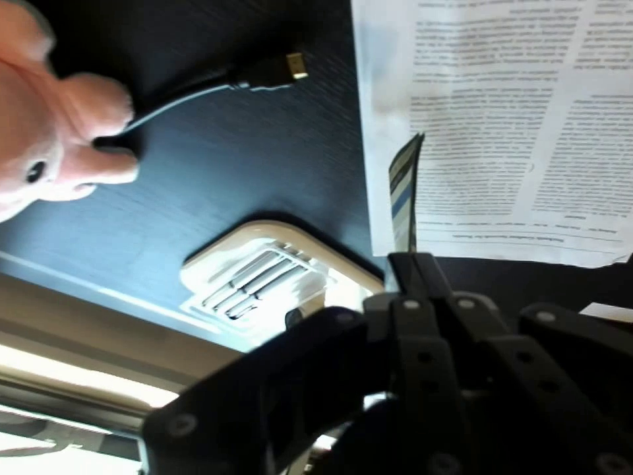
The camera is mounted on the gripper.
<question>Say whether point <180, 38> is located less than 59 cm from the camera that shot this.
A) Yes
B) No</question>
<answer>A)</answer>
<question>What is the depth value of the large white printed sheet seen at <534, 132>?
A) 15.9 cm
B) 8.2 cm
C) 4.2 cm
D) 31.0 cm</question>
<answer>D)</answer>
<question>What is the true 3D distance from the large white printed sheet seen at <534, 132> to point <126, 83>?
A) 64.6 cm
B) 41.4 cm
C) 26.5 cm</question>
<answer>C)</answer>
<question>How far are point <282, 306> and point <237, 76> from each other?
A) 49.2 cm
B) 89.5 cm
C) 27.0 cm</question>
<answer>C)</answer>
<question>Estimate depth: point <206, 326>.
A) 29.3 cm
B) 20.3 cm
C) 61.3 cm
D) 42.4 cm</question>
<answer>C)</answer>
<question>point <519, 40> or point <126, 83> nearer to camera
A) point <126, 83>
B) point <519, 40></question>
<answer>B)</answer>
<question>Is point <282, 306> less than 70 cm away from where the picture was taken?
A) Yes
B) No</question>
<answer>A)</answer>
